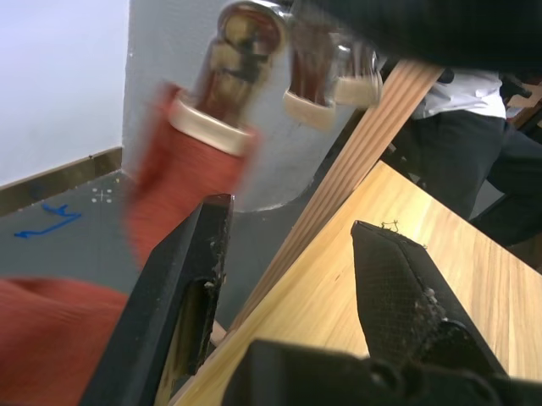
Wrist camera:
1. Tell me if the spot at pixel <380, 240> is farther away than the spot at pixel <517, 373>.
No
2. what is distance between the spot at pixel <491, 101> and the spot at pixel <424, 351>
Report lengths in mm. Roughly is fine.
1034
3. Could you estimate how far the spot at pixel <307, 317> is from the camera (mm)? Roughly is fine.
306
4. Check which of the spot at pixel <491, 101> and the spot at pixel <428, 263> is farther from the camera.
spot at pixel <491, 101>
